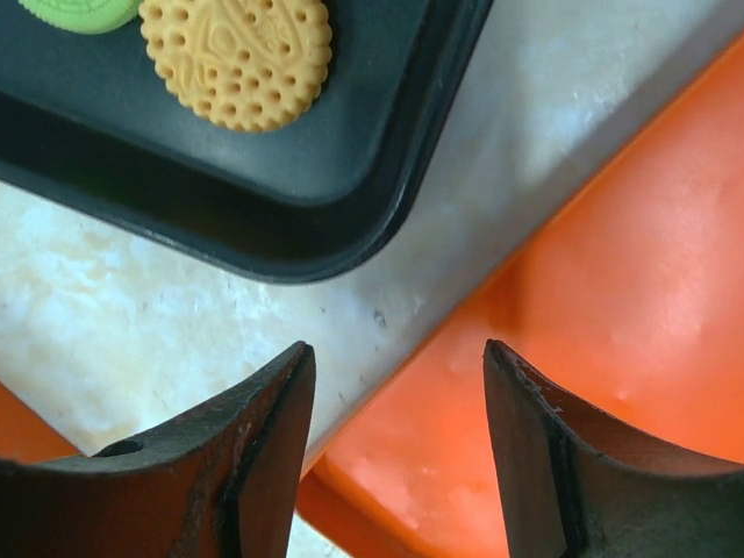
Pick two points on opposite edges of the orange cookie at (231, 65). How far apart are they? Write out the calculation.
Physical span ≈ 4.5 cm
Edge pixels: (155, 65), (327, 65)
Apparent span = 327 - 155 = 172 px
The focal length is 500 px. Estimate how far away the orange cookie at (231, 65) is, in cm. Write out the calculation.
Distance from the camera = focal length × physical span / apparent span = 500 × 4.5 / 172 = 13.1 cm
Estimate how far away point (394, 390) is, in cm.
17.8
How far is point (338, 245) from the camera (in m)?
0.136
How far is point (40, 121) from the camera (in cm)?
14.6
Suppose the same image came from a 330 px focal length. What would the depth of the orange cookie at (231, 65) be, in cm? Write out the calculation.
Distance from the camera = focal length × physical span / apparent span = 330 × 4.5 / 172 = 8.6 cm
